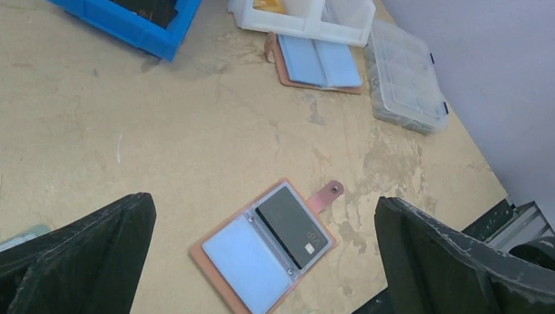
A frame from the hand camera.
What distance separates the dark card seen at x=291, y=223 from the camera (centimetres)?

46.3 cm

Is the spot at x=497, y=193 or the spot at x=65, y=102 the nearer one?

The spot at x=65, y=102

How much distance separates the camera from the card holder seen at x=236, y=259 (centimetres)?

42.2 cm

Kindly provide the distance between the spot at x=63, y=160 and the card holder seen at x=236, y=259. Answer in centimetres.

20.1 cm

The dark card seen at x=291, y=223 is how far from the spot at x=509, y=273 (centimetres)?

39.2 cm

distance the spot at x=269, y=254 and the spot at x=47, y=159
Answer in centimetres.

24.6 cm

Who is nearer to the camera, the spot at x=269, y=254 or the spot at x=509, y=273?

The spot at x=509, y=273

